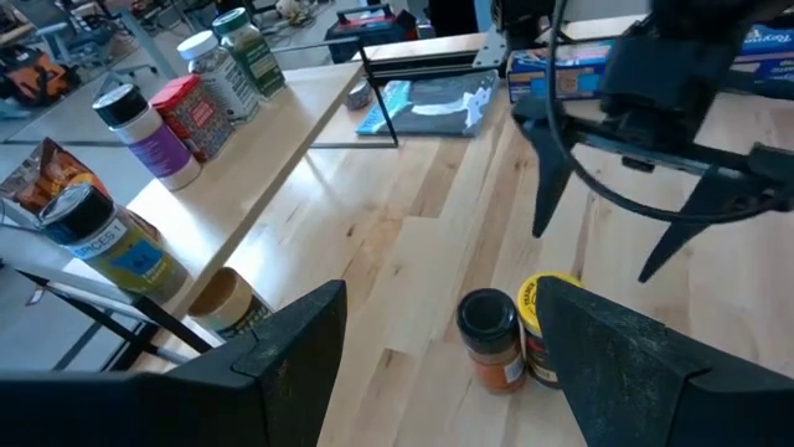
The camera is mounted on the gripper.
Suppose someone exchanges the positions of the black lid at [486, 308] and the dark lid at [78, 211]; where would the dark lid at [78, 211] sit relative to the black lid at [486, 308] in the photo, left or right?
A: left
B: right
B
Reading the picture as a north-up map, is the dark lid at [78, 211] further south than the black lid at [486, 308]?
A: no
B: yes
A
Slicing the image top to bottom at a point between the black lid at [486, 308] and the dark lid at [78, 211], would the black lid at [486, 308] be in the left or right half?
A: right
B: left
A
